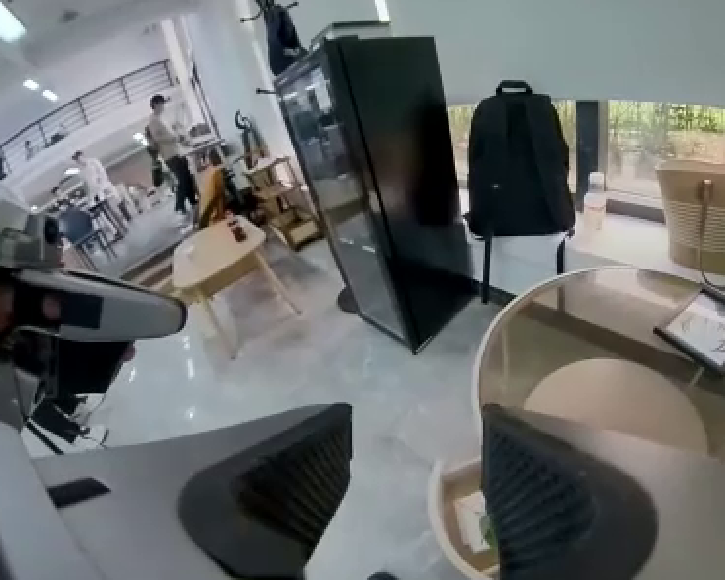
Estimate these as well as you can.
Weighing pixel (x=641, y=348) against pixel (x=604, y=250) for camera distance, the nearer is pixel (x=641, y=348).
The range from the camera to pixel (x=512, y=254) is 40.5 inches.
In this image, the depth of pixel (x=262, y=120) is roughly 106.0 inches.
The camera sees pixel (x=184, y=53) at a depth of 144.4 inches.
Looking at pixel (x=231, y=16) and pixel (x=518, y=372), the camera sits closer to pixel (x=518, y=372).
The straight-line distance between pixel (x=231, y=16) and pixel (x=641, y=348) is 155.1 inches.
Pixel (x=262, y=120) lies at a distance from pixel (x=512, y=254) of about 110.0 inches.
